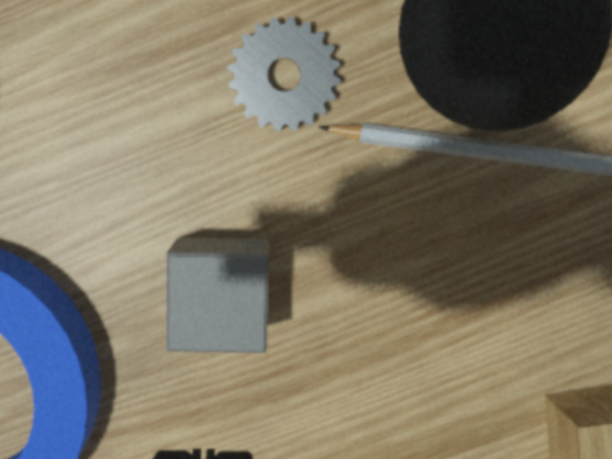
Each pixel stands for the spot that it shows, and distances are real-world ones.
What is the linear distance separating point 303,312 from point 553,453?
0.116 metres

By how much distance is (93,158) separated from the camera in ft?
0.901

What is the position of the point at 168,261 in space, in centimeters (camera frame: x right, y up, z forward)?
(-4.7, -1.1, 24.7)

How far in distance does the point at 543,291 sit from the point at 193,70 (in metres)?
0.161

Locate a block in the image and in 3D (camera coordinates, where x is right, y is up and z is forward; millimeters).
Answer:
[217,296], at (-31, -23, 249)

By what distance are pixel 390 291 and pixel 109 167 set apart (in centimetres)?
11.9

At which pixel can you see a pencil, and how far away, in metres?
[511, 152], 0.277 metres

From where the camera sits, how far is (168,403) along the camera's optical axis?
11.44 inches

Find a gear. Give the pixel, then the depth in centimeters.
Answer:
(293, 50), 26.3 centimeters

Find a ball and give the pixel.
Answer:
[505,37]

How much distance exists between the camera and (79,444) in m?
0.266

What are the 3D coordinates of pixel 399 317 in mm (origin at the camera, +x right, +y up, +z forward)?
(37, -35, 291)

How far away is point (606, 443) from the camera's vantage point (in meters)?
0.268

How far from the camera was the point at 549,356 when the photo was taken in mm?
297

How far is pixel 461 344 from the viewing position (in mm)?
294

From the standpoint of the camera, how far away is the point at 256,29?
262 mm

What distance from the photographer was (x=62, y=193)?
27.6cm

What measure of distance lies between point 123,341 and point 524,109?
0.564 feet
